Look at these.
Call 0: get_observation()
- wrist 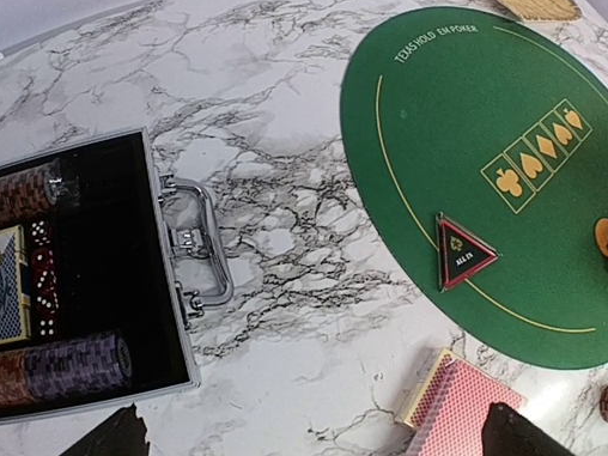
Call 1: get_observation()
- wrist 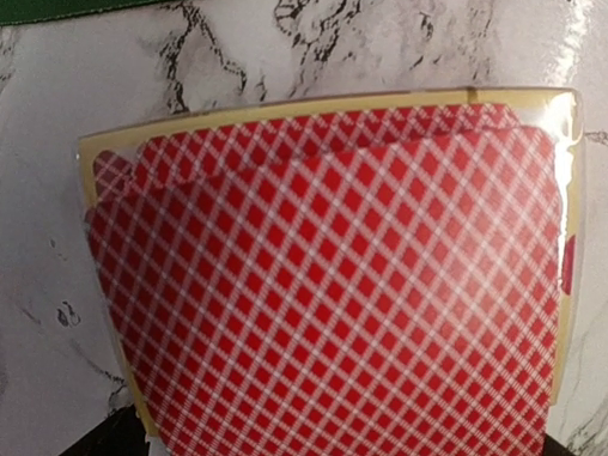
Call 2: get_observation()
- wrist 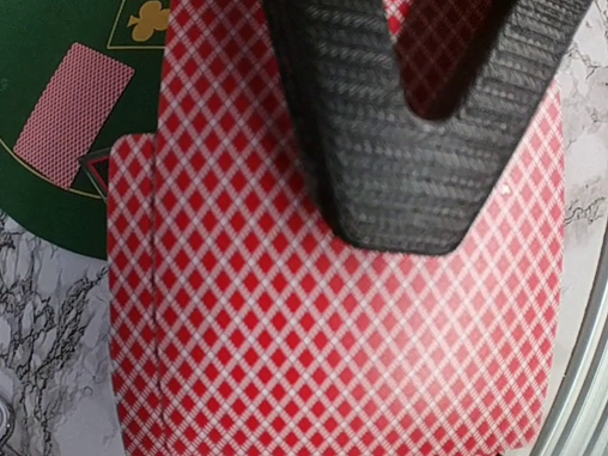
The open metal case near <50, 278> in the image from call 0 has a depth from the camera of 26.0 centimeters.
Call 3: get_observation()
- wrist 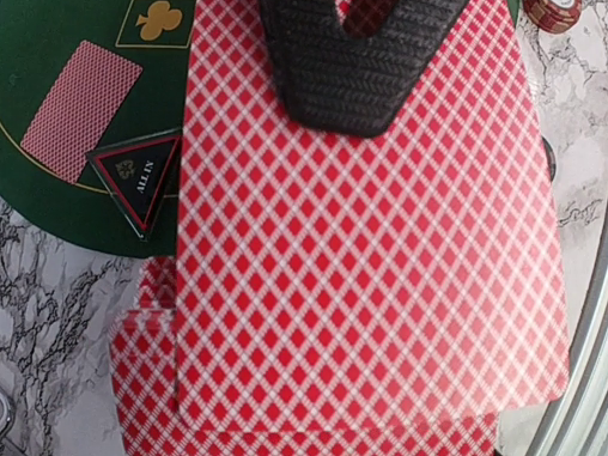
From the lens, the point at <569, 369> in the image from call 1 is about 8.9 centimeters away.
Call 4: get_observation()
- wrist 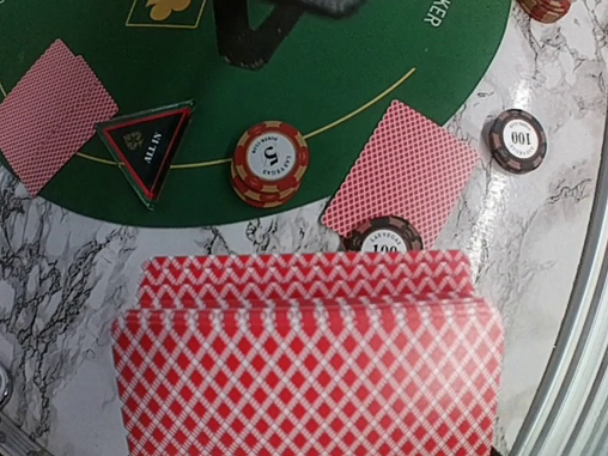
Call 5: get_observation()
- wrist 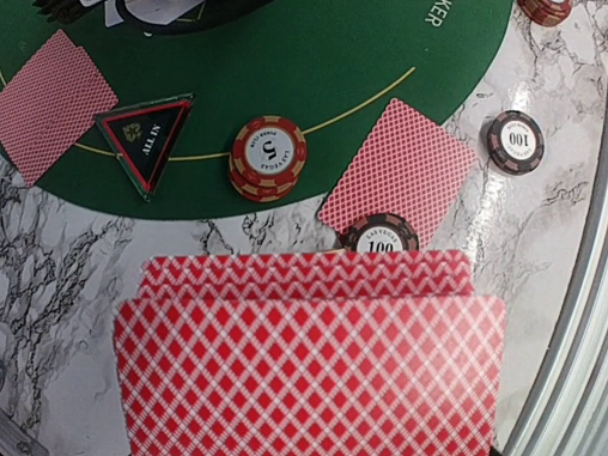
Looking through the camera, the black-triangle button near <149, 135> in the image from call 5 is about 22.9 centimeters away.
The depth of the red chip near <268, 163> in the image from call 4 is 21.5 centimeters.
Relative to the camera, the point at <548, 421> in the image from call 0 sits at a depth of 28.3 centimeters.
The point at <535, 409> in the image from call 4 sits 21.9 centimeters from the camera.
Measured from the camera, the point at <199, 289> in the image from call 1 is 5.1 centimeters away.
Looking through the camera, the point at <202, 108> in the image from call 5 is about 23.4 centimeters away.
